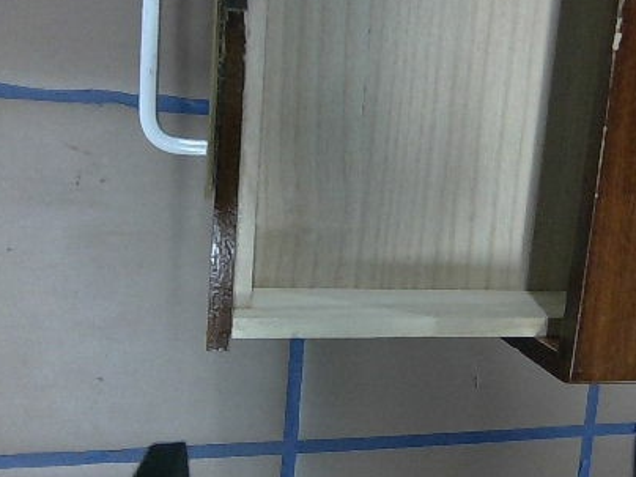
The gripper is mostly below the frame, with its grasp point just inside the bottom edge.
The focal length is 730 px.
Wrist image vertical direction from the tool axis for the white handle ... Up
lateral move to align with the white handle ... Left 97 mm
